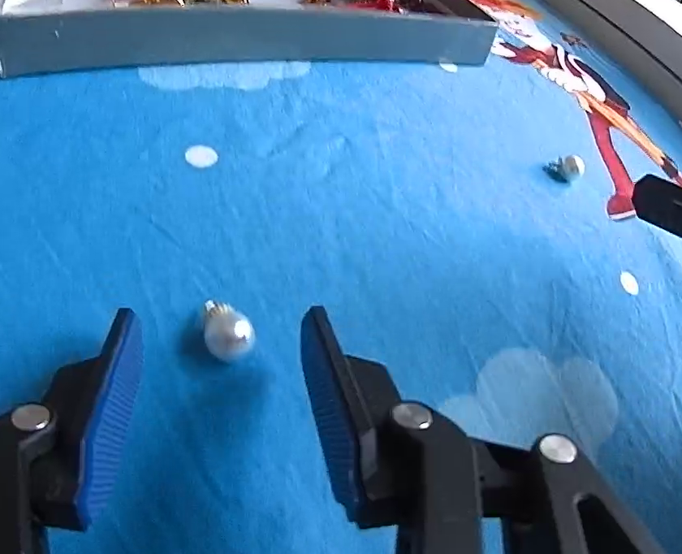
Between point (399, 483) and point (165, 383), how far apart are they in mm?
79

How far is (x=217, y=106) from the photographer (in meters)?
0.21

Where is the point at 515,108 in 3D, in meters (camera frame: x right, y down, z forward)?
(0.112, -0.097, 0.284)

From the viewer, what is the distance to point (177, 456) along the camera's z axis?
119 mm

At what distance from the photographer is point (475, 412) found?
0.501 feet

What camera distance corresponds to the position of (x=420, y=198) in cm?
20.5

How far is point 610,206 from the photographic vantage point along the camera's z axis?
25.0 cm

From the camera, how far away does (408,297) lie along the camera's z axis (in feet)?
0.56

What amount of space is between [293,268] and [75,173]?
0.287ft

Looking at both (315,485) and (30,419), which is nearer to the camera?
(30,419)

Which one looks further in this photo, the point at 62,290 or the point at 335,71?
the point at 335,71

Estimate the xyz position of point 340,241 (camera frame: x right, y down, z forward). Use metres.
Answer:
(0.000, -0.013, 0.179)

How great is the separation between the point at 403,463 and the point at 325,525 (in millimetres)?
55

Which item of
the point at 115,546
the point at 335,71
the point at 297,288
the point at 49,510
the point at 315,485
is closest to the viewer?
the point at 49,510

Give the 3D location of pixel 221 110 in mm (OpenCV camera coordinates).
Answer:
(-51, -73, 206)

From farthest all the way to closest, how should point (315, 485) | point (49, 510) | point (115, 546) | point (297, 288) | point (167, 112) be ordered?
1. point (167, 112)
2. point (297, 288)
3. point (315, 485)
4. point (115, 546)
5. point (49, 510)

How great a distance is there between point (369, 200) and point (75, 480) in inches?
6.06

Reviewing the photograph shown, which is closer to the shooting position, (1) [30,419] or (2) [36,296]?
(1) [30,419]

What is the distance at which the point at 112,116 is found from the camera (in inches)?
7.31

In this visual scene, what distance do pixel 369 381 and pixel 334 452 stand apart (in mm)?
15

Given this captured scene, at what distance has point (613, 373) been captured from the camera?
178 mm

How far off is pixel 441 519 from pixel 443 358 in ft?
0.33

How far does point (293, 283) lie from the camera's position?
162 millimetres
